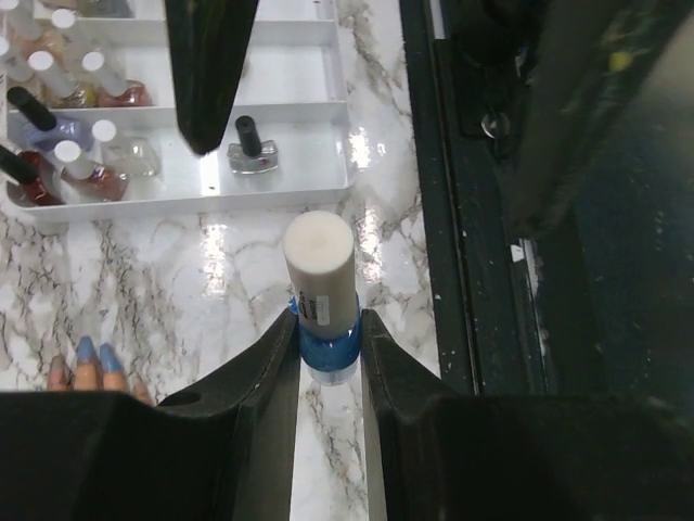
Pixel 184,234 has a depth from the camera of 0.356 metres.
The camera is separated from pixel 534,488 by 0.030 metres.
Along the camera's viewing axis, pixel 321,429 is 0.347 metres out.
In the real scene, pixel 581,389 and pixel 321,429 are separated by 0.244 metres, point to point.
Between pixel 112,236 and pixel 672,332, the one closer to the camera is pixel 112,236.
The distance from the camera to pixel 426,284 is 0.385 metres.
